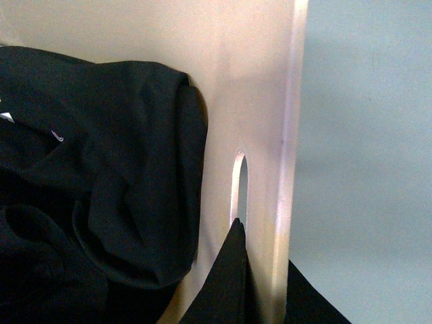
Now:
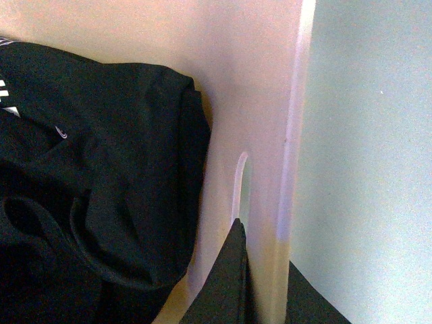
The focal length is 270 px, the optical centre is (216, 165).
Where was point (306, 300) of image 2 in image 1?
on the gripper
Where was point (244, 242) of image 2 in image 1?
on the gripper
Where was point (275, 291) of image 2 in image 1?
on the gripper
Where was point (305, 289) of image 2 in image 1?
on the gripper
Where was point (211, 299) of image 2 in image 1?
on the gripper
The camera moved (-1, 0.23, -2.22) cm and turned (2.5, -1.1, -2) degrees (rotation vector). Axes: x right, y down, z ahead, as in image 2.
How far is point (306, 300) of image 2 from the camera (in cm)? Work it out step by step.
In image 1: it moves with the camera, so can't triangulate
Estimated depth ≈ 6.2 cm
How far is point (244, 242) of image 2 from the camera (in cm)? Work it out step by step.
In image 1: it moves with the camera, so can't triangulate
Estimated depth ≈ 8.1 cm
